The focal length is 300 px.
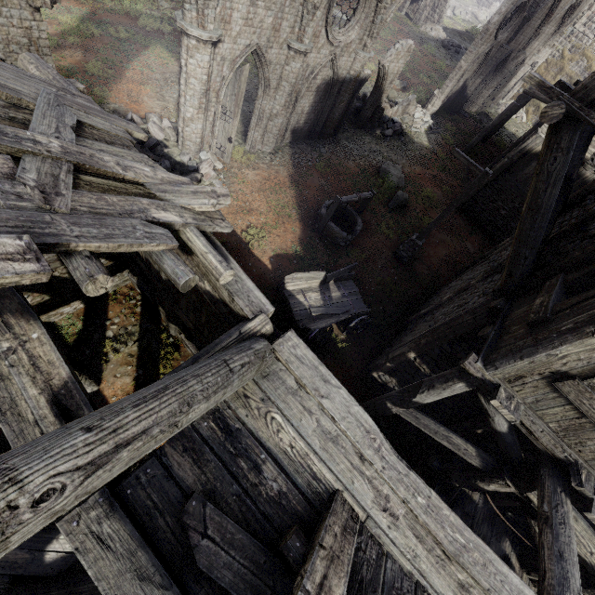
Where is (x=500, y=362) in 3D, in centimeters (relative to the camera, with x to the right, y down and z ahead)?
(325, 103, 476)

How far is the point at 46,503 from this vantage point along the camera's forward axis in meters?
1.48

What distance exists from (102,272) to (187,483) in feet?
7.07

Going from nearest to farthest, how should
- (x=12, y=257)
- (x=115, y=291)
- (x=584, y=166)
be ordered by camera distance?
(x=12, y=257) → (x=115, y=291) → (x=584, y=166)

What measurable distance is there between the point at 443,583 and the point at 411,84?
106 feet

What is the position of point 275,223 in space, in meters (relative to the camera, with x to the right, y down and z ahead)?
(-0.91, -3.08, 12.39)

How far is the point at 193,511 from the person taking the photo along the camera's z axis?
261 centimetres

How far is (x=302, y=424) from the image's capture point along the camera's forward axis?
3.55 metres

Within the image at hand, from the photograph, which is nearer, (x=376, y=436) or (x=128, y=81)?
(x=376, y=436)

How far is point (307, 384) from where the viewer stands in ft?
12.2

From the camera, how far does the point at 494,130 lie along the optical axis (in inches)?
873

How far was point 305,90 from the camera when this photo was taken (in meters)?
13.4

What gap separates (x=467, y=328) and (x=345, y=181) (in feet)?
35.1

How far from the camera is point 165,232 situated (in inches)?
126

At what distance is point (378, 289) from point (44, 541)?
38.6 feet

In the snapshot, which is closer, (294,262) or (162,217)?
(162,217)

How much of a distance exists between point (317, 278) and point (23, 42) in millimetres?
9465

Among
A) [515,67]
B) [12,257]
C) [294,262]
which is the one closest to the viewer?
[12,257]

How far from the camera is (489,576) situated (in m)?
3.30

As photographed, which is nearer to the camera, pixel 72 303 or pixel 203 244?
pixel 203 244

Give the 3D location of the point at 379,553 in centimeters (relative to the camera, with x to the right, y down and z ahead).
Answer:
(86, 267, 310)

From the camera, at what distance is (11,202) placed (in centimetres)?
231

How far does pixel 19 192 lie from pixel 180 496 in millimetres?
3023
